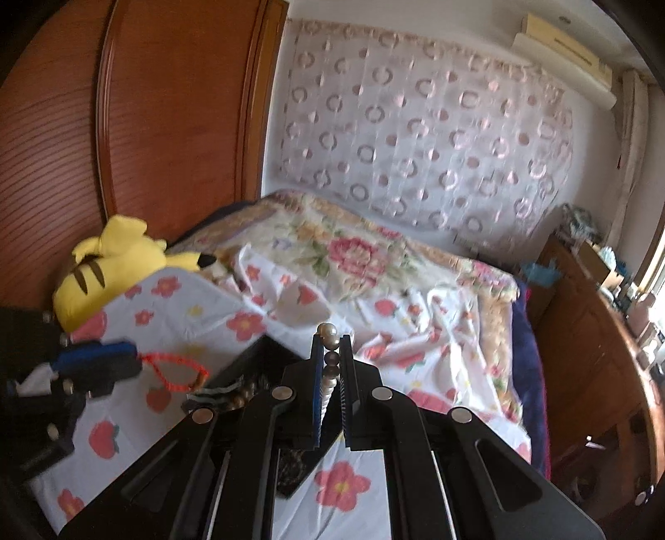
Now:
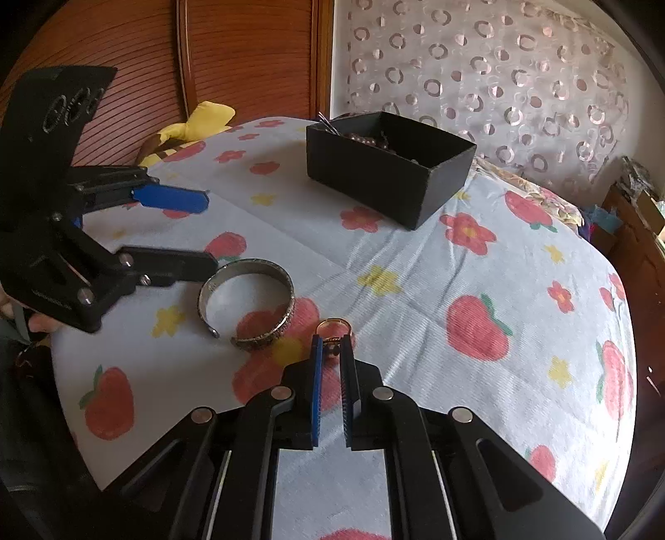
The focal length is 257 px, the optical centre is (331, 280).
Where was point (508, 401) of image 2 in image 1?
out of view
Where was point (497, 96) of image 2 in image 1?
[432, 160]
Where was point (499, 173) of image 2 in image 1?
[429, 255]
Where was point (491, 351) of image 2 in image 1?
out of view
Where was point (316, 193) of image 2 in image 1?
hidden
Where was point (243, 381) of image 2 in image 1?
out of view
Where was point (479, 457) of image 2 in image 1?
on the gripper
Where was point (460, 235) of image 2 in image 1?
[331, 494]
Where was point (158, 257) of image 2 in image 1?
moved
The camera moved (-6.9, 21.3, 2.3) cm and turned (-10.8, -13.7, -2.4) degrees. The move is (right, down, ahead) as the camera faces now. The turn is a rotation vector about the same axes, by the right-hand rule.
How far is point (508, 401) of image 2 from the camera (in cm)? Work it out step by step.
Match in image 1: out of view, so can't triangulate
Depth by eye ~ 10.9 cm
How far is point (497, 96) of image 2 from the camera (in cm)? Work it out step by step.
Match in image 1: (432, 160)
Lens distortion: too large to triangulate
Depth by eye ~ 116.8 cm
